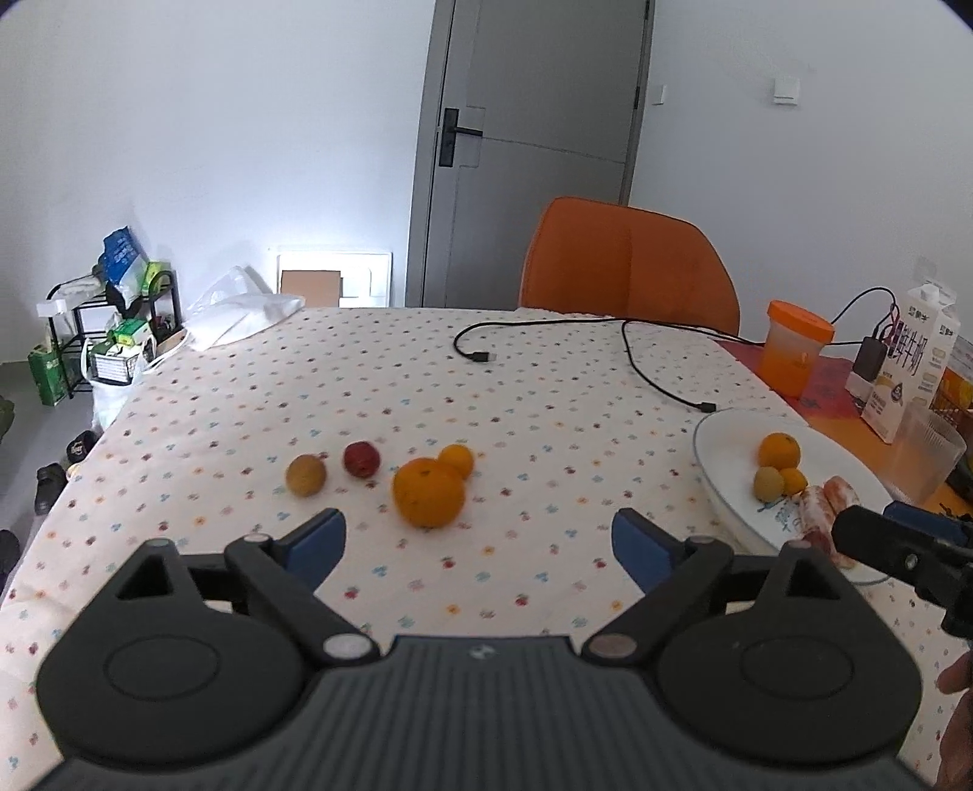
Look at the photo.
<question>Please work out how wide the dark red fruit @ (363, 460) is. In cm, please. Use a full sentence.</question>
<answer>The span of the dark red fruit @ (363, 460) from edge to edge is 2.4 cm.</answer>
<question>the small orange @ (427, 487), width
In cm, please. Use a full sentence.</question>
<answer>The breadth of the small orange @ (427, 487) is about 4.1 cm.</answer>
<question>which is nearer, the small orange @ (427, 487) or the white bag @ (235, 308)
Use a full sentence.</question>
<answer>Of the small orange @ (427, 487) and the white bag @ (235, 308), the camera is closer to the small orange.</answer>
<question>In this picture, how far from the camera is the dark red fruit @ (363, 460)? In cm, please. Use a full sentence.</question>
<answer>The dark red fruit @ (363, 460) sits 28.2 cm from the camera.</answer>
